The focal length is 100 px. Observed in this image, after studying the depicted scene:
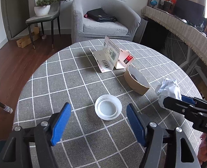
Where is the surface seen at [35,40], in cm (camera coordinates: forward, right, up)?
(119.6, -109.8, 68.9)

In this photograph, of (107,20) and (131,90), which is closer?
(131,90)

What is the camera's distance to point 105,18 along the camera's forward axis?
92.4cm

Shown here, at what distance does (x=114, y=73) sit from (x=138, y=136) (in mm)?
148

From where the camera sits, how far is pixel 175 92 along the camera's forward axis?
0.132 m

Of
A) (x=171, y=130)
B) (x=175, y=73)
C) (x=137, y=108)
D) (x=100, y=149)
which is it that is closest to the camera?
(x=171, y=130)

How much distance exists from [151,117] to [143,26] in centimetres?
149.0

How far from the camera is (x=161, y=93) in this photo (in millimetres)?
142

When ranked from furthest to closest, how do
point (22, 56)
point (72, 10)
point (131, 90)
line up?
1. point (22, 56)
2. point (72, 10)
3. point (131, 90)

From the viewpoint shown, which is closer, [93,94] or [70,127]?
[70,127]

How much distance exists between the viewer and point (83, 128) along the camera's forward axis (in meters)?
0.125

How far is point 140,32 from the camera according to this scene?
1.310 metres

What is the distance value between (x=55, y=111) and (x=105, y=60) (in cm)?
15.3

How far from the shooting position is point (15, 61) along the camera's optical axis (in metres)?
0.853

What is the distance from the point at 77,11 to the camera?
638 mm

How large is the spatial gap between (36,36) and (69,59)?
1545mm

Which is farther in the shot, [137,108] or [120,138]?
[137,108]

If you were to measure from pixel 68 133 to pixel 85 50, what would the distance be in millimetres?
201

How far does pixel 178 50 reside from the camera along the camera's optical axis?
42.18 inches

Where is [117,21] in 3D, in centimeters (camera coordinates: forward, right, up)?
(103.1, 17.8, 76.7)

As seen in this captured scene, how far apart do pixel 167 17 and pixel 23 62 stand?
177.7 centimetres

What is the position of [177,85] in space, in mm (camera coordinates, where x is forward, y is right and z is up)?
(140, 133, -4)

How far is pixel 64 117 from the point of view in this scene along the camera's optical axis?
9.1 centimetres
